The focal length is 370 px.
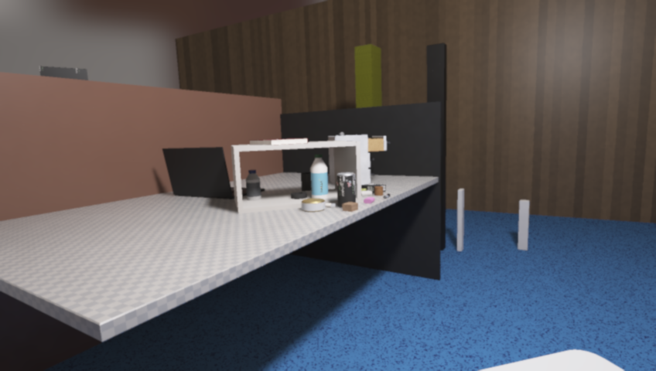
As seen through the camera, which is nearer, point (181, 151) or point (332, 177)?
point (181, 151)

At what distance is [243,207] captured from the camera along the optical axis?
1.305m

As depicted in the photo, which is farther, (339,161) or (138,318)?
(339,161)

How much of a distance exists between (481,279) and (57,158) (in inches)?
86.29

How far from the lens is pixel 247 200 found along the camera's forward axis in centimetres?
144.5

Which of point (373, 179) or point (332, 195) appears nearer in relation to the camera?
point (332, 195)

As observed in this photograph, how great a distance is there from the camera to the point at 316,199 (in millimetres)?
1311

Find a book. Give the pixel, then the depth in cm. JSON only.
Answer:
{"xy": [278, 141], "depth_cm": 132.0}

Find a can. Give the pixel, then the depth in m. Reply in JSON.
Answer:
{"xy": [346, 188], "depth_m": 1.284}

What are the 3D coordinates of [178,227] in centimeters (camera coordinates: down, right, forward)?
(12.8, -45.4, 111.0)

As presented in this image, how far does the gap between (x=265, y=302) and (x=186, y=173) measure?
2.637 ft

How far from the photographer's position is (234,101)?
2233 mm

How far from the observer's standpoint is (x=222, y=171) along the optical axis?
155.7cm

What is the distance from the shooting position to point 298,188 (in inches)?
72.55

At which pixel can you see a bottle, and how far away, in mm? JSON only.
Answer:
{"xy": [319, 178], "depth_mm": 1400}

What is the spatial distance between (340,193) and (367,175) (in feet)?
1.888

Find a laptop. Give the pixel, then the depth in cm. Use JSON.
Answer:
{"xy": [199, 172], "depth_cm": 161.8}

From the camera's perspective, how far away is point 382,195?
1534mm

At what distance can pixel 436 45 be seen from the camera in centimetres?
250.2

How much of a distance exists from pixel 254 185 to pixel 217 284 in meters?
0.735

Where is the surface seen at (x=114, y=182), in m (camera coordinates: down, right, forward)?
(-0.016, -0.958, 1.640)
